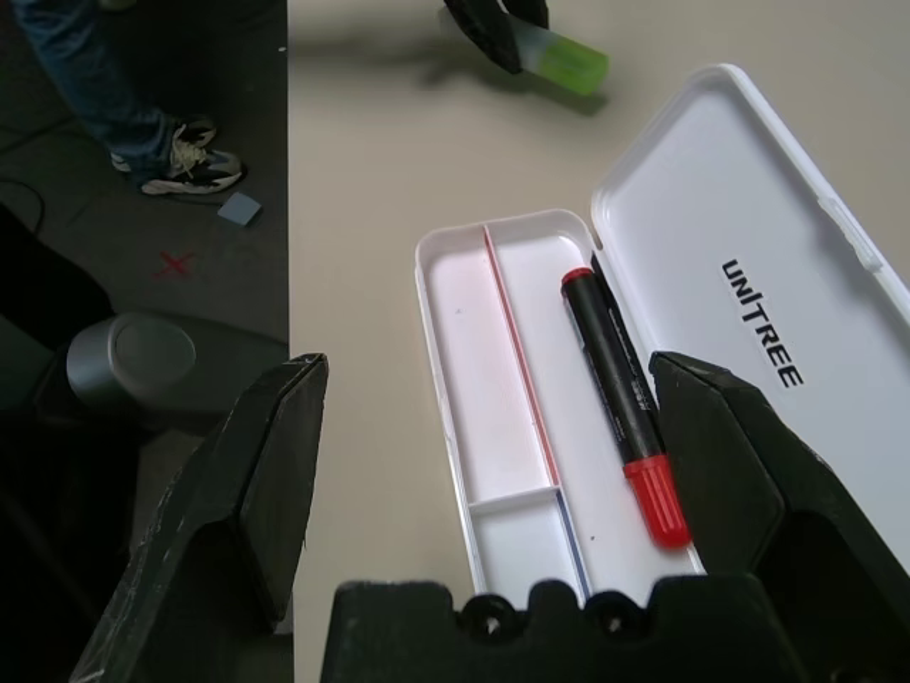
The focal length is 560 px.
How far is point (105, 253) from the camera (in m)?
1.24
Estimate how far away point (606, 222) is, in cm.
26.7
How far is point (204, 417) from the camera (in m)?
0.40
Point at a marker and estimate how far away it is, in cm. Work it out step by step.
Location: (627, 399)
Edges: (580, 267), (677, 548)
Span in the image = √((677 − 580)² + (548 − 267)²) = 297 px
Actual span ≈ 12.2 cm
Distance from the camera = focal length × actual span / span in the image = 560 × 12.2 / 297 = 23.0 cm
